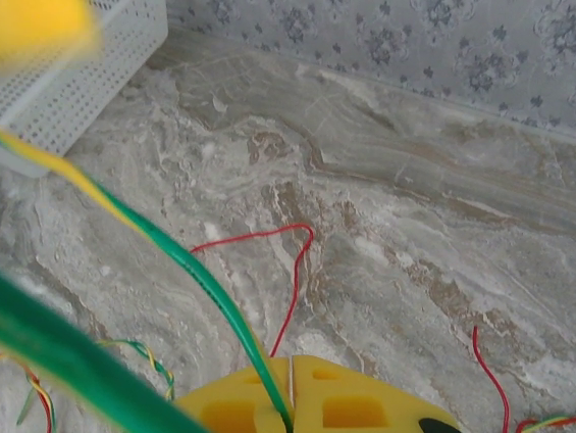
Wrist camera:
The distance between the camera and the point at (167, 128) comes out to 486 mm.
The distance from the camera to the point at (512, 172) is 394 mm.
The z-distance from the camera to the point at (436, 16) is 398 mm.
